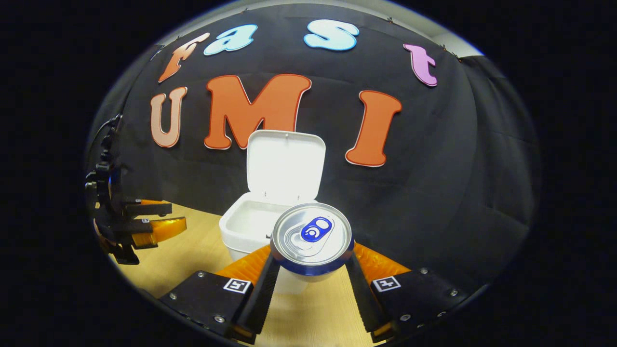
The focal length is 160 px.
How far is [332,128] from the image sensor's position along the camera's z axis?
450 mm

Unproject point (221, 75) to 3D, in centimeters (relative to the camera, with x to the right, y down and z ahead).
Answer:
(-28.8, -38.5, 33.5)

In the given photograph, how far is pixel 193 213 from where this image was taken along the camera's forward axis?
592 millimetres

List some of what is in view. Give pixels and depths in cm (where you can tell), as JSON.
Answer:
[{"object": "bin", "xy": [248, 224]}, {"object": "can", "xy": [312, 236], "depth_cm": 10.6}]

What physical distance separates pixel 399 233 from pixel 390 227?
59 millimetres

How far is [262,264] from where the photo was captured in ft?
0.323

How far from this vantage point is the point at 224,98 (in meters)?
0.370

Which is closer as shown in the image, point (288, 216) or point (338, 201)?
point (288, 216)

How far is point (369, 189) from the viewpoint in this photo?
56.1 centimetres

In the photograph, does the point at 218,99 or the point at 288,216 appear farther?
the point at 218,99

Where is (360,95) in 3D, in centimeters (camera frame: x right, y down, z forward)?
(15.7, -29.0, 39.7)

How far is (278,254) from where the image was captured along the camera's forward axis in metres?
0.102

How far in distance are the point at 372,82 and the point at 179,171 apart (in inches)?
33.41

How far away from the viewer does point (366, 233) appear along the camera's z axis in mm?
665

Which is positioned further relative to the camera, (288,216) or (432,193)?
(432,193)

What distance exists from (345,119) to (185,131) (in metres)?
0.575

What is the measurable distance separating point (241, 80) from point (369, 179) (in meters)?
0.588

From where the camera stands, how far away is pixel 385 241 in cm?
60.5
